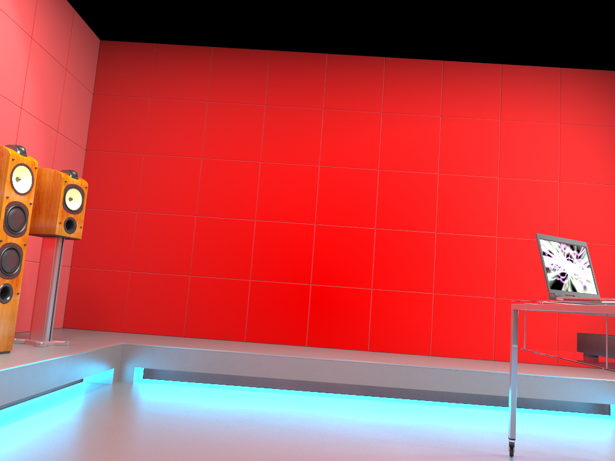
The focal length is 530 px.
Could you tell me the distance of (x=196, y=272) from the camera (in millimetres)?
4392

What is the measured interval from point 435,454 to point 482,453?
0.24 metres

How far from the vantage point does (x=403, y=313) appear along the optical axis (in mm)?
4316

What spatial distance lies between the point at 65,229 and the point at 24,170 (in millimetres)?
535

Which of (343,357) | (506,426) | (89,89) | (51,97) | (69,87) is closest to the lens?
(506,426)

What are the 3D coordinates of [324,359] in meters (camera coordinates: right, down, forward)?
(0.11, 0.85, 3.50)

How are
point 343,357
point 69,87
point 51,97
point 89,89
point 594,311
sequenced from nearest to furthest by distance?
point 594,311 < point 343,357 < point 51,97 < point 69,87 < point 89,89

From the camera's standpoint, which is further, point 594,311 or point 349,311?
point 349,311

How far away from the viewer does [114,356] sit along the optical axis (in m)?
3.41

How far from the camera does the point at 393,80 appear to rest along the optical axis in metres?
4.57

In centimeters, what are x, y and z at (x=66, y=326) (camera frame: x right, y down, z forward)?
(-197, 79, 435)

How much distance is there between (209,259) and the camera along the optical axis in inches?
173

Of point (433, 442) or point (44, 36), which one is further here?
point (44, 36)

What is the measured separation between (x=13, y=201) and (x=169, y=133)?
80.4 inches

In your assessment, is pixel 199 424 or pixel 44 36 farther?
pixel 44 36

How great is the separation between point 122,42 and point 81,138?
94 centimetres

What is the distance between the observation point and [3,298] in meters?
2.64

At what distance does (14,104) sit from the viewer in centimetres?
348

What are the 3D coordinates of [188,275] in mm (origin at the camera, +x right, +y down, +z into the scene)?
(-983, 369, 4392)

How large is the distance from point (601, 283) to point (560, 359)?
708 millimetres

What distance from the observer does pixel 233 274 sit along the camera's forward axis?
4385 mm

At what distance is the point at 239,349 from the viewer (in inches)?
145

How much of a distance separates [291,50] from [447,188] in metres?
1.80
